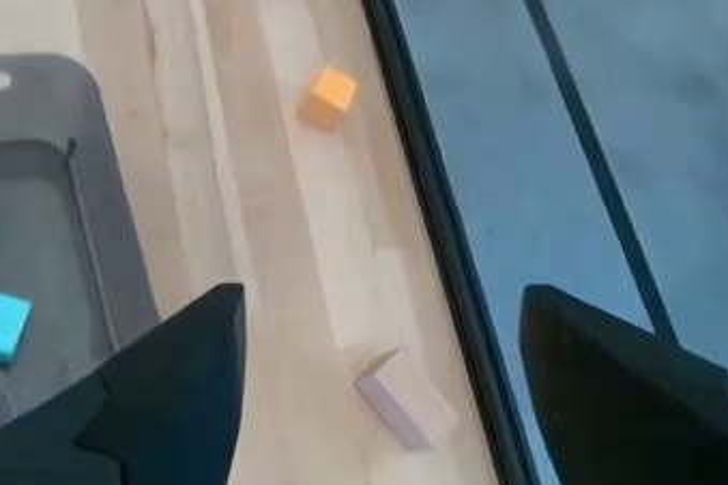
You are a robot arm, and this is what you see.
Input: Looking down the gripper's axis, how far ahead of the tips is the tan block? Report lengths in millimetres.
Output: 286 millimetres
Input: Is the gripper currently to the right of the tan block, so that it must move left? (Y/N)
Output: N
